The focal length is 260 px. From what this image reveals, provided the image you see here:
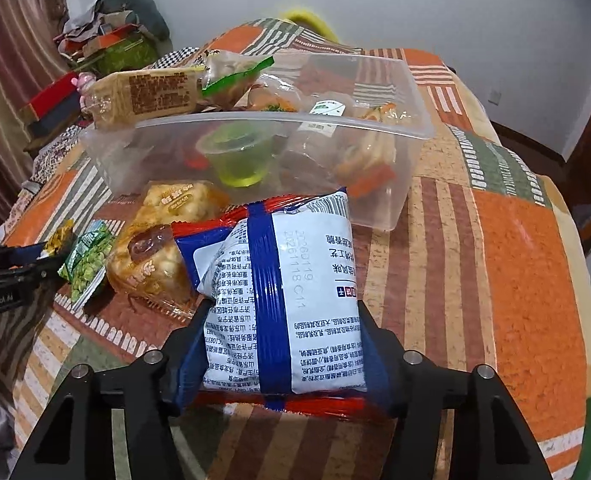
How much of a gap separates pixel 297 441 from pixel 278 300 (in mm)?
60

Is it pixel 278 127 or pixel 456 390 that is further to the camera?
pixel 278 127

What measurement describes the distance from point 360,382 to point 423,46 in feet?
5.485

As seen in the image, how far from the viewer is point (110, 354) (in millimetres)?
110

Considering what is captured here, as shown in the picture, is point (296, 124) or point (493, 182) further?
point (493, 182)

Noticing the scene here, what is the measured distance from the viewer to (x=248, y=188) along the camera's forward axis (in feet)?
0.532

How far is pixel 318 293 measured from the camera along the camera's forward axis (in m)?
0.093

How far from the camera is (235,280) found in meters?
0.093

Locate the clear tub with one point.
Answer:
[391,211]

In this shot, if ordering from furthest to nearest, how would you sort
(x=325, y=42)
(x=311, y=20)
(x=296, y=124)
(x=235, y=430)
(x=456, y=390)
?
(x=311, y=20), (x=325, y=42), (x=296, y=124), (x=235, y=430), (x=456, y=390)

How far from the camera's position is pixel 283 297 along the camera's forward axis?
0.090 metres

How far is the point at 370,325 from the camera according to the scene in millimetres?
94

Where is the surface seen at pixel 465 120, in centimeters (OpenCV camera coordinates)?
(30.0, -20.8, 35.7)

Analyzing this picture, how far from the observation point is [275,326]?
3.43 inches

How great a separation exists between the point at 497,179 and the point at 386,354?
0.636 feet

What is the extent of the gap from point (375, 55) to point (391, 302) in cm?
66.0

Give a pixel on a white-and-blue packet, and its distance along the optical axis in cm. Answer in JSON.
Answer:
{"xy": [284, 292], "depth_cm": 9.1}

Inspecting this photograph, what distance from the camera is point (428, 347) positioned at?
11.0cm

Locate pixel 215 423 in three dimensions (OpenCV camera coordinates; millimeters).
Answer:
(-33, 78, 88)
